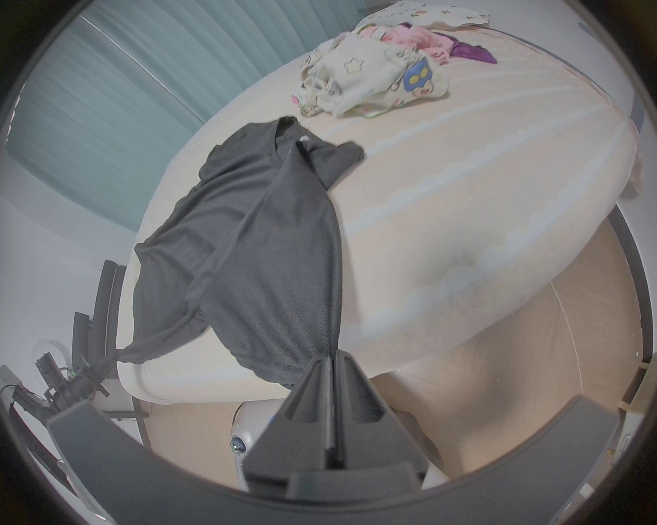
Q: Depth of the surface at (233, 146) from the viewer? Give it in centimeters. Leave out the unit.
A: 27.2
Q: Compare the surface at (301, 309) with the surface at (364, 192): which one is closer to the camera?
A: surface at (301, 309)
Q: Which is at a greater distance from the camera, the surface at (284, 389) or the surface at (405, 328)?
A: surface at (284, 389)
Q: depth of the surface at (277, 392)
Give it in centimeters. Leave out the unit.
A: 14.9
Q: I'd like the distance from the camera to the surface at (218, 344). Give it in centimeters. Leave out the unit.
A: 15.8
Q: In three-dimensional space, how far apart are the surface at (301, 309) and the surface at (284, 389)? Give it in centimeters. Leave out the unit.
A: 9.4
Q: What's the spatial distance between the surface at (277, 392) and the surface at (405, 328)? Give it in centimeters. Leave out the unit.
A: 13.9
